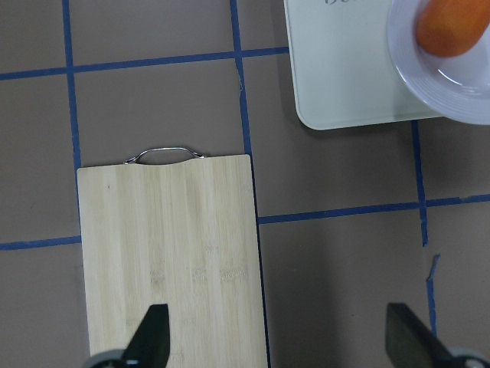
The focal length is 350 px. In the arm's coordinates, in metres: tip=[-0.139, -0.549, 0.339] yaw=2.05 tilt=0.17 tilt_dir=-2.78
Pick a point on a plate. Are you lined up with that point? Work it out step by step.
Plate: at (452, 84)
Spot straight below the gripper: (253, 241)
Gap right in the picture ≈ 0.257 m
Gap up in the picture ≈ 0.198 m
Picture right, in the arm's axes = (cos(yaw), sin(yaw)) = (cos(2.05), sin(2.05)) = (-0.461, 0.887)
Picture up, in the arm's axes = (-sin(yaw), cos(yaw)) = (-0.887, -0.461)
Move = gap right × picture right + gap up × picture up = 0.257 × (-0.461, 0.887) + 0.198 × (-0.887, -0.461) = (-0.294, 0.137) m
New position = tip + move = (-0.139, -0.549) + (-0.294, 0.137) = (-0.433, -0.412) m
Distance to move = √((-0.294)² + 0.137²) = 0.324 m
Lined up (within 0.02 m)? 0.324 ≥ 0.02, so no
